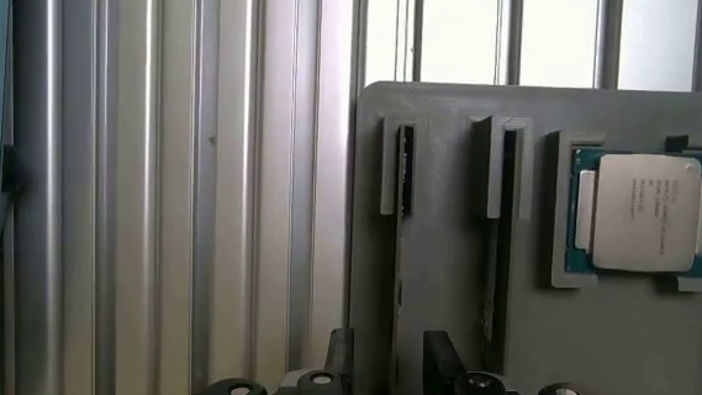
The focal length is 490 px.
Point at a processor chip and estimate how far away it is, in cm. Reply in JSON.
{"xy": [647, 191], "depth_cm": 17.3}
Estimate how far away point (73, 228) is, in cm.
20.0
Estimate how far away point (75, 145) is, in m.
0.198
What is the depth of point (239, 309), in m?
0.201
